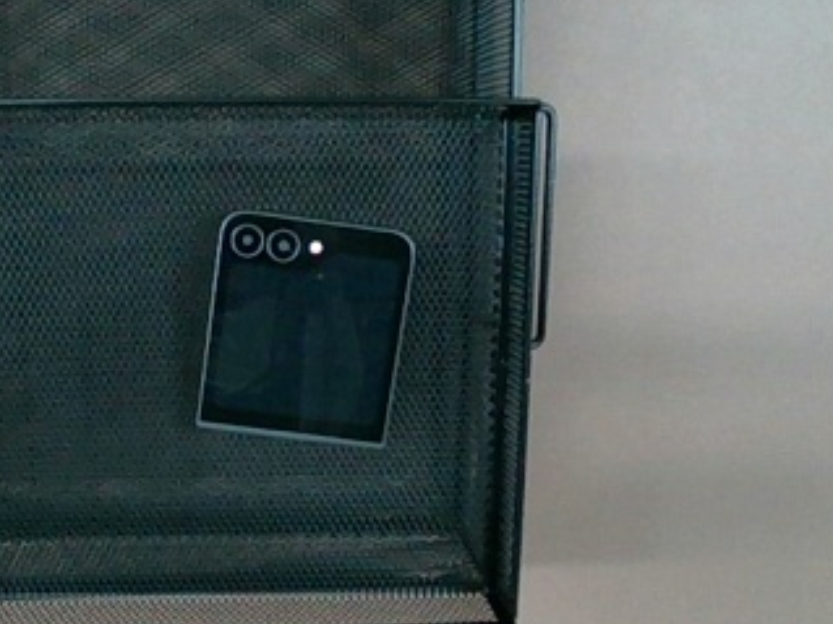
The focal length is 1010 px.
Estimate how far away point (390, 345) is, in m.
0.37
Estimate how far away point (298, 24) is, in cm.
48.5
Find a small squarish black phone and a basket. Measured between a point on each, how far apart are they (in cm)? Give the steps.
Small squarish black phone: at (306, 291), depth ≈ 36.9 cm
Basket: at (16, 241), depth ≈ 49.8 cm
Difference in the image plane ≈ 14.2 cm
Depth difference = 49.8 - 36.9 = 12.9 cm
Distance = √(difference in the image plane² + depth difference²) = √(14.2² + 12.9²) = 19.2 cm
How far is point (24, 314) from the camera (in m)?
0.50
